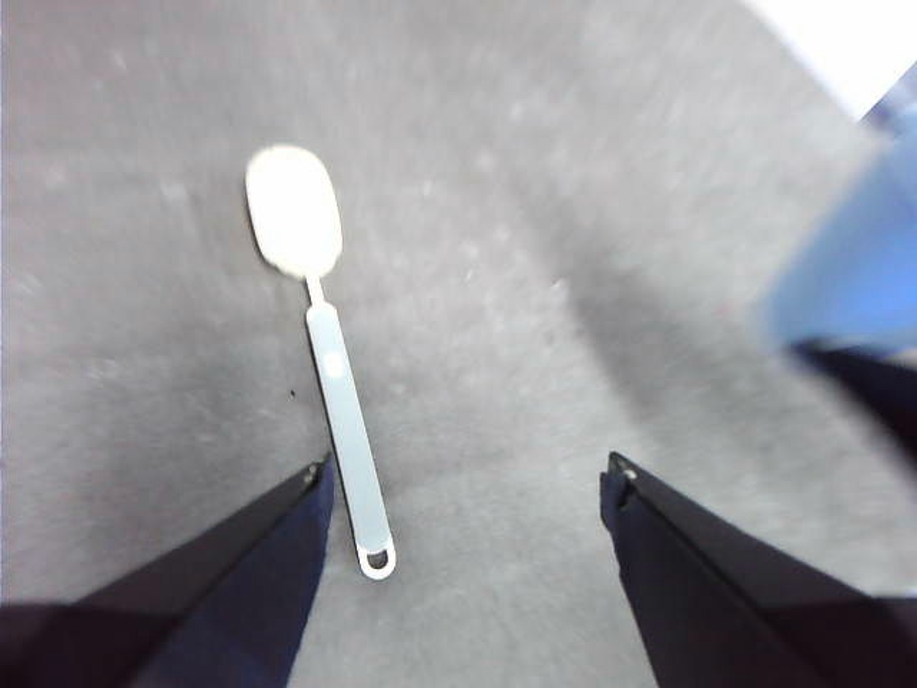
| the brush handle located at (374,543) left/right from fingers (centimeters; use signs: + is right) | -5 |
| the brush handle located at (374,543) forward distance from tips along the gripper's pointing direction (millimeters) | 170 |
